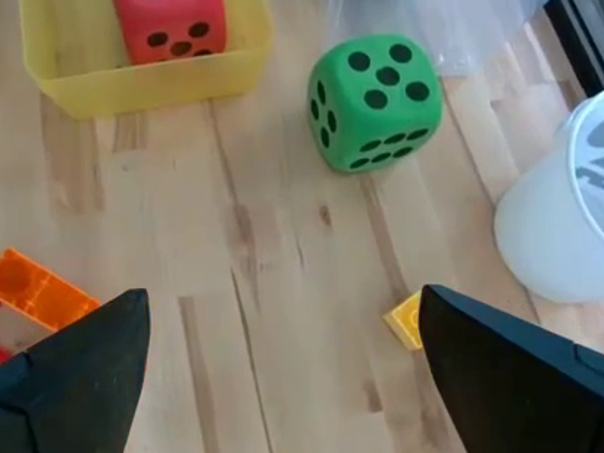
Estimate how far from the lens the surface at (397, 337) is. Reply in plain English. In camera coordinates, the surface at (397, 337) has a depth of 0.371 m.
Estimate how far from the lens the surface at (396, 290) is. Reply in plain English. In camera coordinates, the surface at (396, 290) has a depth of 0.385 m.
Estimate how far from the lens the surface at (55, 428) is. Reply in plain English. In camera coordinates, the surface at (55, 428) has a depth of 0.060 m.
